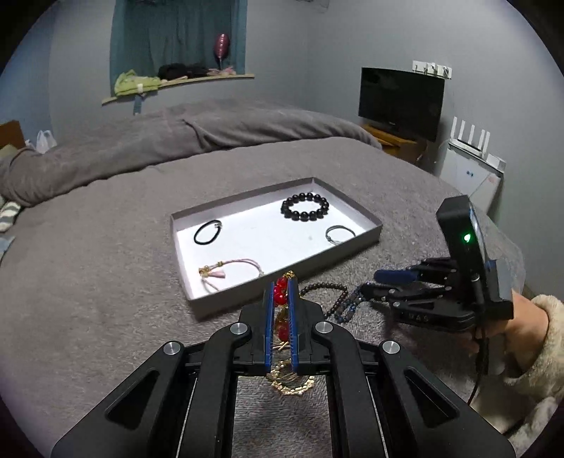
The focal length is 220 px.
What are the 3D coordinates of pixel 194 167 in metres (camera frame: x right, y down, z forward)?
(-0.258, -0.192, 0.586)

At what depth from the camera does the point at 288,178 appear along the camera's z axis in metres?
0.52

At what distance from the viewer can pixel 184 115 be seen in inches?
37.18

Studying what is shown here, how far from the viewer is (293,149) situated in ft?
2.30

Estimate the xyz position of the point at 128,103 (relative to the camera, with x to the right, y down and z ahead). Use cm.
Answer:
(-148.5, -124.8, 143.1)

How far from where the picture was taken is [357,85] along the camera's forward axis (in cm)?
160.9

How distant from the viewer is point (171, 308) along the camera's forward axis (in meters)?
0.23

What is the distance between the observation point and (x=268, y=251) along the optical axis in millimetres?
313

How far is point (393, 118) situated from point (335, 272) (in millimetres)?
1499

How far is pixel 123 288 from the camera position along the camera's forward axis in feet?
0.81

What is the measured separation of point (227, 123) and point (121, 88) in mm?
1734

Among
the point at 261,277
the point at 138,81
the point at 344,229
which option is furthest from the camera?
the point at 138,81

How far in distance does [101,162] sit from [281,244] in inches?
29.03

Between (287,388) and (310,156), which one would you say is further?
(310,156)

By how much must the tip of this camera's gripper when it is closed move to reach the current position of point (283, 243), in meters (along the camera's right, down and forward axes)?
(0.003, -0.019, 0.196)

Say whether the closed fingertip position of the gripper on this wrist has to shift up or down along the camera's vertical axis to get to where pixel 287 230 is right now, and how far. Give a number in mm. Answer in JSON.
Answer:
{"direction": "up", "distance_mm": 38}

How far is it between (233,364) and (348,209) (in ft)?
1.17

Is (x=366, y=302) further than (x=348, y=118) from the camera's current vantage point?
No

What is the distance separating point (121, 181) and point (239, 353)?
28.08 inches

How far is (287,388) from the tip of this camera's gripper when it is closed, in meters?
0.11

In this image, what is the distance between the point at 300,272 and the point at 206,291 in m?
0.12

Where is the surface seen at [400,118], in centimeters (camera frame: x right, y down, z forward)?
(82.9, -79.9, 119.9)

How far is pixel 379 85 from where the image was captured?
4.019 feet

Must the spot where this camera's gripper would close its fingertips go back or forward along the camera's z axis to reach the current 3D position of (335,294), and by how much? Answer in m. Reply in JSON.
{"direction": "forward", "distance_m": 0.118}

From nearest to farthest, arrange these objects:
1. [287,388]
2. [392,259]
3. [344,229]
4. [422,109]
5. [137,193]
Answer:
[287,388]
[392,259]
[344,229]
[137,193]
[422,109]

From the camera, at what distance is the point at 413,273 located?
222 mm
